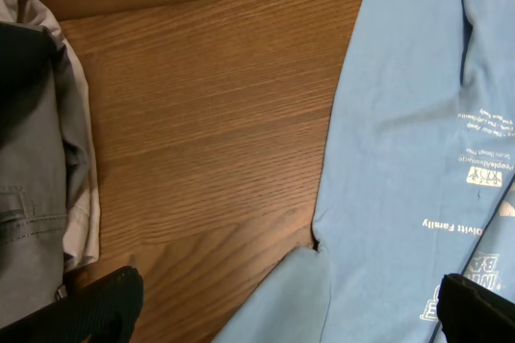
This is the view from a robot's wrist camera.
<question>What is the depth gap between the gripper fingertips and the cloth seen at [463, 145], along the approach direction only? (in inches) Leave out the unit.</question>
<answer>9.7</answer>
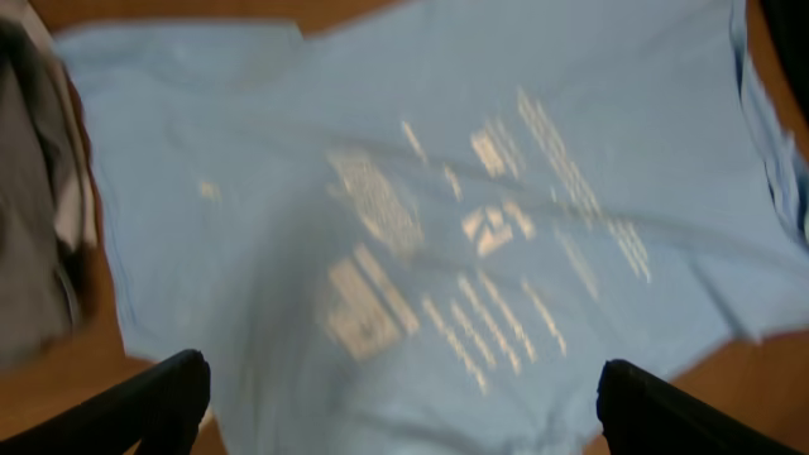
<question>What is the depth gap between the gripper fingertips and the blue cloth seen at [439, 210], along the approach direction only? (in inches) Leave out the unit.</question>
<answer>12.0</answer>
